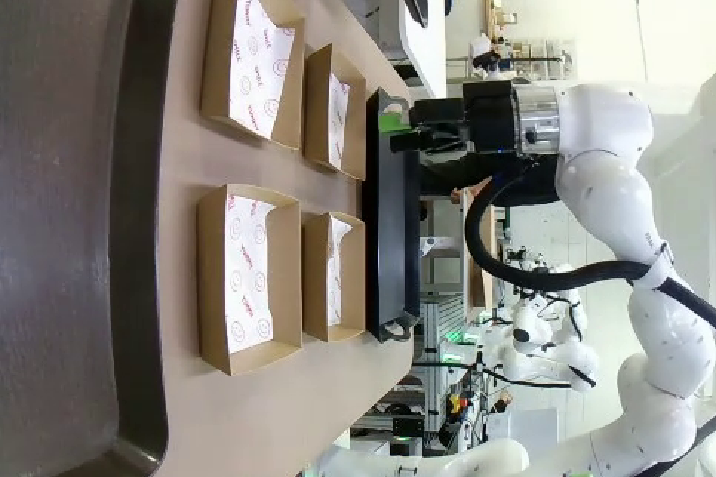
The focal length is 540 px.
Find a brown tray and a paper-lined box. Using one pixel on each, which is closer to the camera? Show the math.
Brown tray: at (71, 27), depth ≈ 23.3 cm
Paper-lined box: at (249, 224), depth ≈ 45.7 cm
Comparison: 23.3 < 45.7
Answer: brown tray
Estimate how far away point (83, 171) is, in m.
0.261
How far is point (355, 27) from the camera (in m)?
0.726
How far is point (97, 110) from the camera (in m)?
0.265
